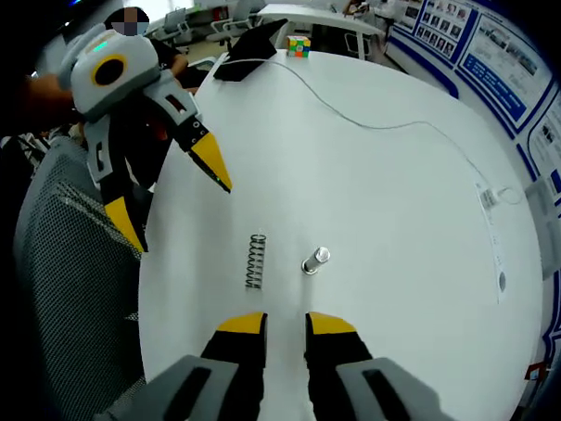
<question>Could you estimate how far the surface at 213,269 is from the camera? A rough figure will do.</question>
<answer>It's 18 cm away.</answer>
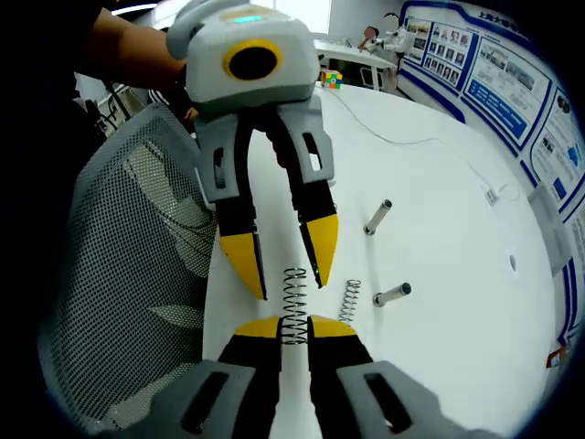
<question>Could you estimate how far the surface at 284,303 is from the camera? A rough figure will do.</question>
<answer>It's 19 cm away.</answer>
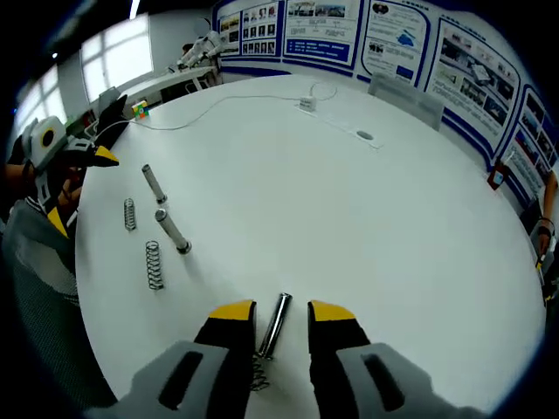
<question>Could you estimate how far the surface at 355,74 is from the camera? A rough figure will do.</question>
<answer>It's 152 cm away.</answer>
